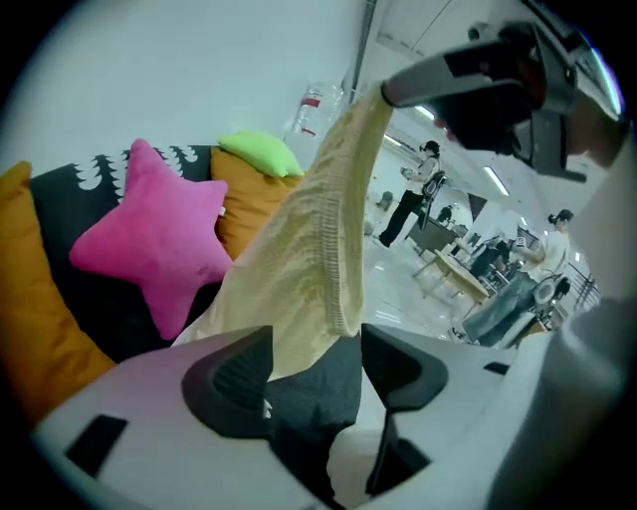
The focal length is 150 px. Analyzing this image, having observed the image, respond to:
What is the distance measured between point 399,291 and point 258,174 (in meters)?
1.73

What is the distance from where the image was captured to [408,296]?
1.54m

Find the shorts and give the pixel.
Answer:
[319, 248]

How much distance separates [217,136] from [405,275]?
234.0cm

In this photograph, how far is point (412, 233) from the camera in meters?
3.28

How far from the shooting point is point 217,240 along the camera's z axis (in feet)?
1.08

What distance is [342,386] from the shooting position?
0.918ft

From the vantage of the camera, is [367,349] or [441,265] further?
[441,265]

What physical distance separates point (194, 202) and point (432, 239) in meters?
3.60

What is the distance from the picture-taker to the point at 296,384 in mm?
252

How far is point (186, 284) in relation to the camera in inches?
9.39

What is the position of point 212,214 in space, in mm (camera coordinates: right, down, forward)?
(-249, -93, 316)

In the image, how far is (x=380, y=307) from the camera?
49.41 inches

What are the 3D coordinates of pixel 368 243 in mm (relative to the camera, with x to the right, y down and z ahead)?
(830, -155, 2319)

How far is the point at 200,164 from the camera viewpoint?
0.36 metres

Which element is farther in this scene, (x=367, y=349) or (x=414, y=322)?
(x=414, y=322)

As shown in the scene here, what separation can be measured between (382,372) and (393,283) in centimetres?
183.0

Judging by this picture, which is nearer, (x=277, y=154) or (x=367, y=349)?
(x=367, y=349)
